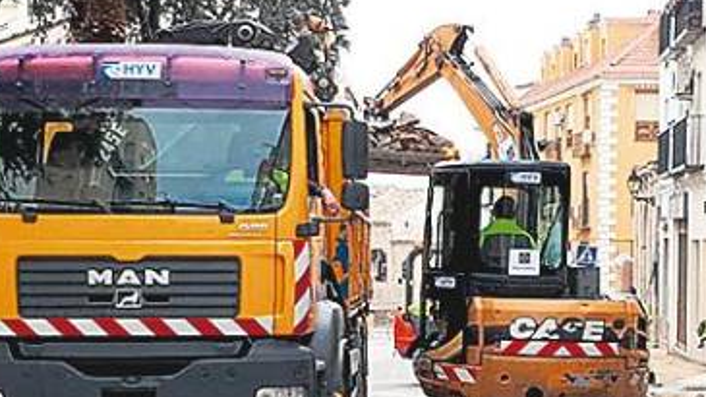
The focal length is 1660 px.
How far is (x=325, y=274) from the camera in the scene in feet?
43.6

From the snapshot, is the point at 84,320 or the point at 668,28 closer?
the point at 84,320

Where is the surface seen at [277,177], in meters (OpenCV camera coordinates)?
(-0.52, -0.14, 11.45)

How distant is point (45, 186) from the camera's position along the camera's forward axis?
1147 cm

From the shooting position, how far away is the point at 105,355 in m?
11.3

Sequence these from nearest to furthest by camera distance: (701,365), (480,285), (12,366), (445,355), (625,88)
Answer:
(12,366) < (445,355) < (480,285) < (701,365) < (625,88)

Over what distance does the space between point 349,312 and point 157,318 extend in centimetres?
416

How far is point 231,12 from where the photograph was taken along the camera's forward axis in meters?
34.5

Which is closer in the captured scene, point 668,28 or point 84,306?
point 84,306

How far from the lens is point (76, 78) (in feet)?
38.3

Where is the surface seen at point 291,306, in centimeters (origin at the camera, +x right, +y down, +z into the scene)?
(-42, 74, 1139)

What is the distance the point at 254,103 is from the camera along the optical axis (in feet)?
37.9

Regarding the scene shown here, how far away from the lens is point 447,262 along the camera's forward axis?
683 inches

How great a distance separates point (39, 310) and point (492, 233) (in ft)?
22.8

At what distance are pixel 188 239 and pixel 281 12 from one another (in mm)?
27538

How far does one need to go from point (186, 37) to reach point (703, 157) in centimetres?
1801

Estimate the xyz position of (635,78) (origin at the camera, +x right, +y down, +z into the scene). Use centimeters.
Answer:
(965, -411, 5639)

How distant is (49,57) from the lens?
11.8 m

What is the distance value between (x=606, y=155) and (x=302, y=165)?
46.8 meters

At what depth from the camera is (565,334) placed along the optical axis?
45.0 feet

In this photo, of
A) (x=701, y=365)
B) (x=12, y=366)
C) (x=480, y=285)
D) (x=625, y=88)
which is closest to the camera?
(x=12, y=366)

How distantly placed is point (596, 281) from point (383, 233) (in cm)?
4899

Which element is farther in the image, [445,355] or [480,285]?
[480,285]
